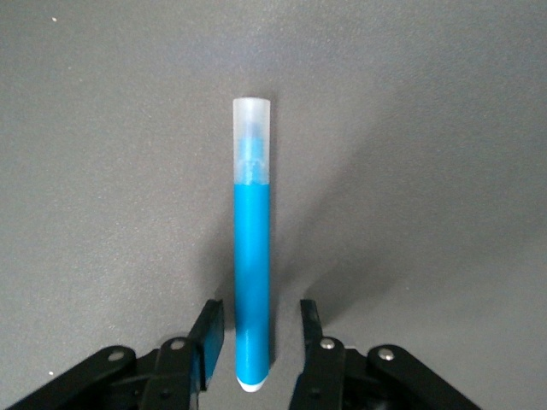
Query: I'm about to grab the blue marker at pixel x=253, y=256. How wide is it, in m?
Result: About 0.015 metres, judging by the image.
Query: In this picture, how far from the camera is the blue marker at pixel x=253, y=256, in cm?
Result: 14.2 centimetres from the camera.
